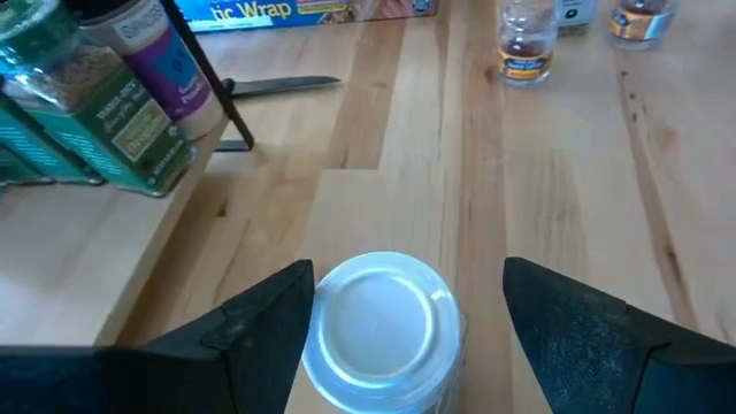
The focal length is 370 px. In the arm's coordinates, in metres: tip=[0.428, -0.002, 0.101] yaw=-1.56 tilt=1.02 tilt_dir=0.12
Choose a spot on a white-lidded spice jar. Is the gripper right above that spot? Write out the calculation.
White-lidded spice jar: pixel (380, 328)
Where the gripper would land: (404, 275)
Error right in the image ≈ -0.006 m
Error up in the image ≈ -0.017 m
Image right, in the arm's axes = (cos(yaw), sin(yaw)) = (cos(-1.56), sin(-1.56)) = (0.011, -1.000)
Image up, in the arm's axes = (-sin(yaw), cos(yaw)) = (1.000, 0.011)
Move = error right × image right + error up × image up = -0.006 × (0.011, -1.000) + (-0.017) × (1.000, 0.011) = (-0.017, 0.006) m
New position = tip + move = (0.428, -0.002) + (-0.017, 0.006) = (0.411, 0.004) m
Length of the move = √((-0.017)² + 0.006²) = 0.018 m
Lined up (within 0.02 m)? 0.018 < 0.02, so yes
